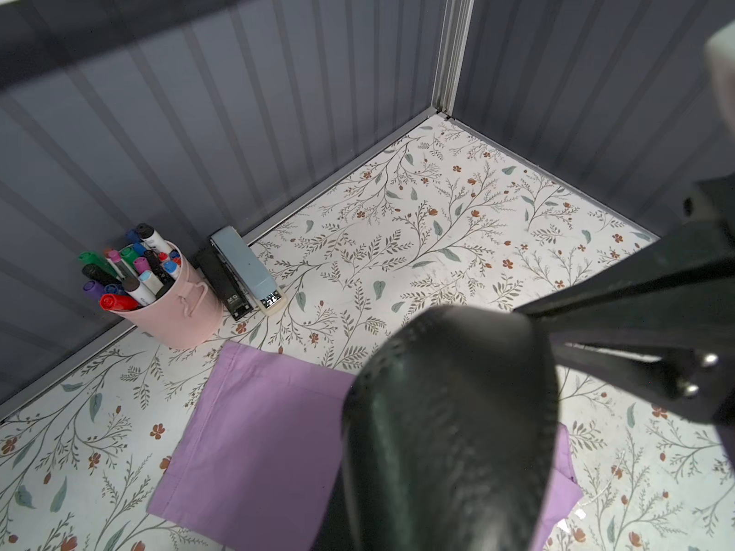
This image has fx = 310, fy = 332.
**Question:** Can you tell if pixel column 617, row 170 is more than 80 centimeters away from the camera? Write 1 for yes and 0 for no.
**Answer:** 0

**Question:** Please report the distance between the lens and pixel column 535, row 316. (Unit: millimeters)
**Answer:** Approximately 141 millimeters.

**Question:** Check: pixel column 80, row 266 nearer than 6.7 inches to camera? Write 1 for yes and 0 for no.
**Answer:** 0

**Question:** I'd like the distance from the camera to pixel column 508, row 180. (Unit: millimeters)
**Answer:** Depth: 580 millimeters.

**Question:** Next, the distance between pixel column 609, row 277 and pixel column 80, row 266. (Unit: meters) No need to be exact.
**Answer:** About 0.53 meters, straight-line.

